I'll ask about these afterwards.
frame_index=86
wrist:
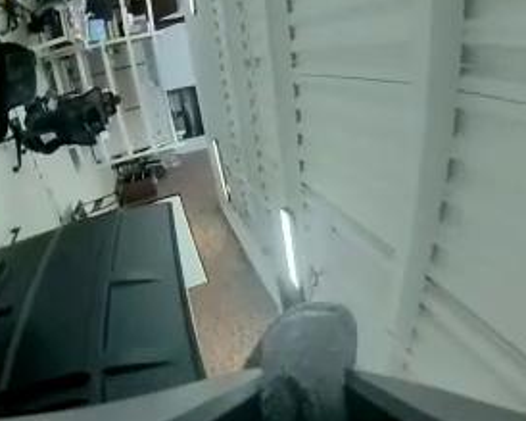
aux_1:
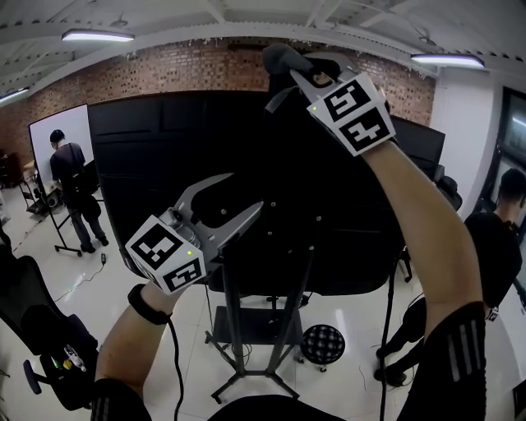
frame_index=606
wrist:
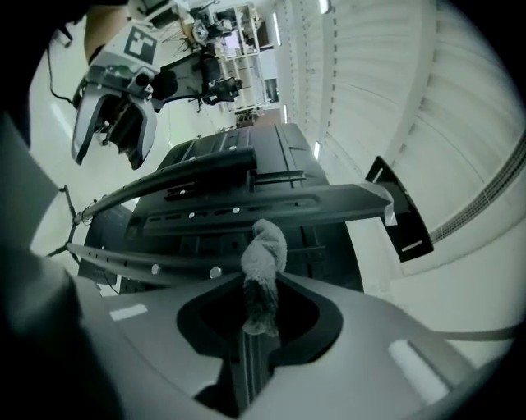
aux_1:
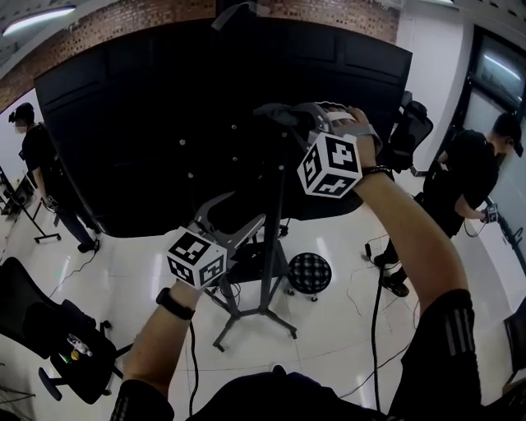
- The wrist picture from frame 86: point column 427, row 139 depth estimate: 1.12 m.
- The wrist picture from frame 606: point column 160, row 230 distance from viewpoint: 0.21 m.
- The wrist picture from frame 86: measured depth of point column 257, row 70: 3.42 m.
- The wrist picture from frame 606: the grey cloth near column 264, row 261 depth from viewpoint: 0.10 m.
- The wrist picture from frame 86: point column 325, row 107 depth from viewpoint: 2.20 m.
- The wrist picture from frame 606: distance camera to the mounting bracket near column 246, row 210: 0.21 m.
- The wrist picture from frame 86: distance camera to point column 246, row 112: 4.12 m.
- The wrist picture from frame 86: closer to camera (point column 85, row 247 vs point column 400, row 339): Point column 85, row 247.
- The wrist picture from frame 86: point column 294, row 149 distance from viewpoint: 2.90 m.
